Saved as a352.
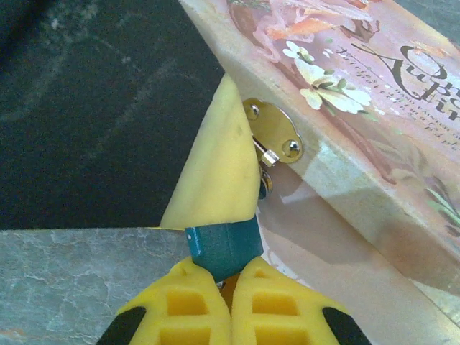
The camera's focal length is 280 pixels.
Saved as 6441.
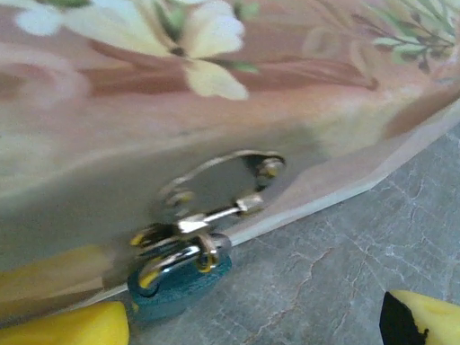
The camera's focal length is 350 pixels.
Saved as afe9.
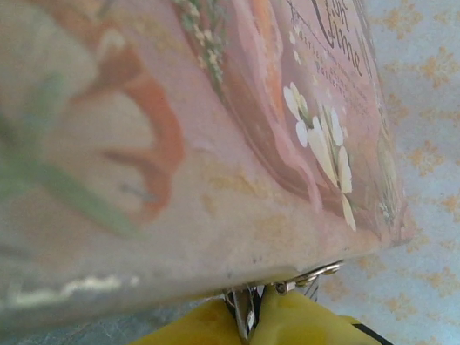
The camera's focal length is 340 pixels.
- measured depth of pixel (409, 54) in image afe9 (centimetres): 53.1
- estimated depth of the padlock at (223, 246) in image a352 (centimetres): 8.5
